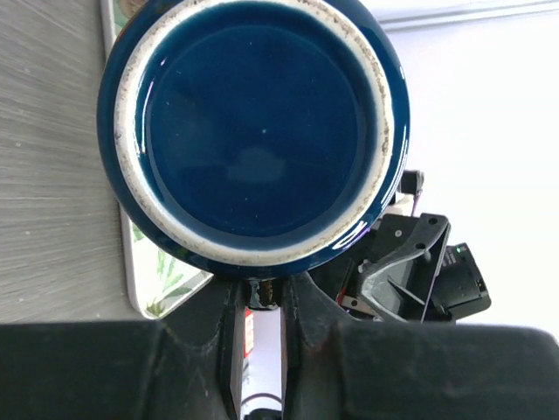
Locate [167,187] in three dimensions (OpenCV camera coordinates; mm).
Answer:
(-32, -6, 107)

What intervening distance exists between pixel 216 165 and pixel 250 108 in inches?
0.74

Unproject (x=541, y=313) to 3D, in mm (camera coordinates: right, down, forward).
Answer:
(537, 213, 786)

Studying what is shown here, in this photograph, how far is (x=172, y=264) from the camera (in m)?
0.527

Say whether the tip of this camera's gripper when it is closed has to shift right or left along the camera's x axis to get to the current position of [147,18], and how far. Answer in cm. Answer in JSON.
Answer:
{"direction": "left", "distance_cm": 2.6}

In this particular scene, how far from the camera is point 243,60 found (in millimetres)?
102

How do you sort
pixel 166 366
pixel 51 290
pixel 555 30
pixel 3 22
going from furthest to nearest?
pixel 555 30 → pixel 51 290 → pixel 3 22 → pixel 166 366

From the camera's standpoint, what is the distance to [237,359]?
10.1 centimetres

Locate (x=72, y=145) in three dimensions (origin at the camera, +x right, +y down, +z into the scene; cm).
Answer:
(-19.4, -6.0, 34.5)

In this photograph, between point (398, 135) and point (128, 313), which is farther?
point (128, 313)

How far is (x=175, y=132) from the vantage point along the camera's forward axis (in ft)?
0.344

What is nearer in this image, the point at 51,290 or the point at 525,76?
the point at 51,290

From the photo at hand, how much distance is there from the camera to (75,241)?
34.6cm

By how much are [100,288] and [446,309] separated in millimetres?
352

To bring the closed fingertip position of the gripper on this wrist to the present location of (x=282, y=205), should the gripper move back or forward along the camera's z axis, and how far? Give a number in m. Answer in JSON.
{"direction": "back", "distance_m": 0.040}

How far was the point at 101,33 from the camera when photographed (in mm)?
392

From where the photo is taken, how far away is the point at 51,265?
0.316 m

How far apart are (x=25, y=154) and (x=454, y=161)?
0.775 metres

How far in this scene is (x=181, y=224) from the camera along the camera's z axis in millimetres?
102

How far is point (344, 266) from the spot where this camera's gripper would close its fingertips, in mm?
214

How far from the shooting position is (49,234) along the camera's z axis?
31.5 centimetres

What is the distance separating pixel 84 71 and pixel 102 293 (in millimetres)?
224

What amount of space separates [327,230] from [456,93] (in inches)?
32.76

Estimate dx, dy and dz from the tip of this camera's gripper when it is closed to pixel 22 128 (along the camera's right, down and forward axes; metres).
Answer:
(-0.197, -0.084, 0.142)

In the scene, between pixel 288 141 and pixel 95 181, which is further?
pixel 95 181

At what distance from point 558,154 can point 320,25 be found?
0.879 metres

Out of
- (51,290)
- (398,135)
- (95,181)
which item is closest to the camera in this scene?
(398,135)
